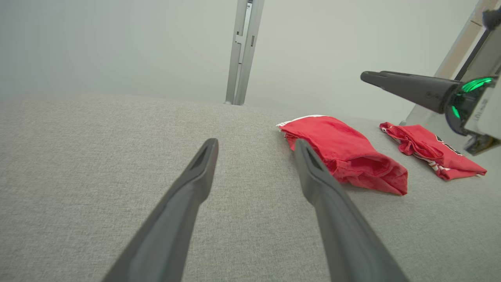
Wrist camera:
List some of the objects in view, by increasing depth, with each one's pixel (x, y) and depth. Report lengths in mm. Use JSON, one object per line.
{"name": "red cloth", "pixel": [348, 156], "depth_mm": 268}
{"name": "red cloth", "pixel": [448, 163], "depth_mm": 382}

